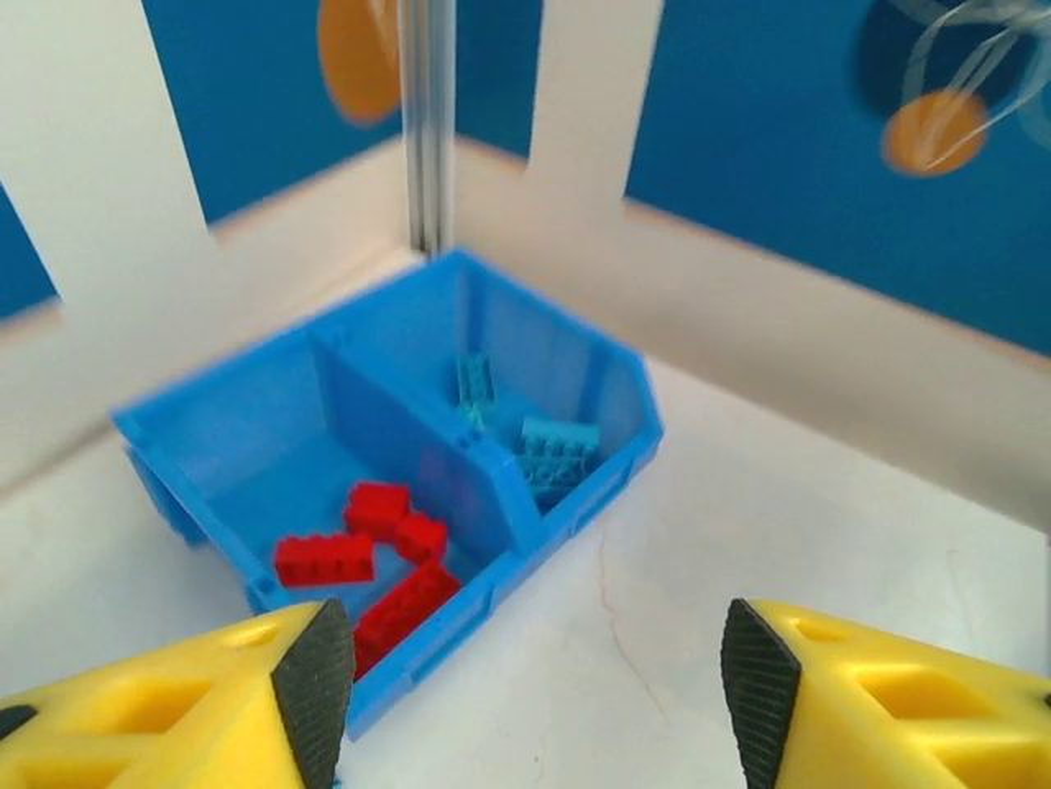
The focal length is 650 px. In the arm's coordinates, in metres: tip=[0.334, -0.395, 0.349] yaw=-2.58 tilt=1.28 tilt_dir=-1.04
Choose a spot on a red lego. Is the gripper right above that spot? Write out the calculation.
Red lego: at (316, 559)
Spot straight below the gripper: below the picture
Offset right in the picture ≈ -0.121 m
Offset up in the picture ≈ 0.198 m
Picture right, in the arm's axes = (cos(yaw), sin(yaw)) = (cos(-2.58), sin(-2.58)) = (-0.846, -0.533)
Picture up, in the arm's axes = (-sin(yaw), cos(yaw)) = (0.533, -0.846)
Move = offset right × picture right + offset up × picture up = -0.121 × (-0.846, -0.533) + 0.198 × (0.533, -0.846) = (0.208, -0.103) m
Goal = tip + move = (0.334, -0.395) + (0.208, -0.103) = (0.542, -0.498) m
Length of the move = √(0.208² + (-0.103)²) = 0.232 m
Lined up (within 0.02 m)? 0.232 ≥ 0.02, so no
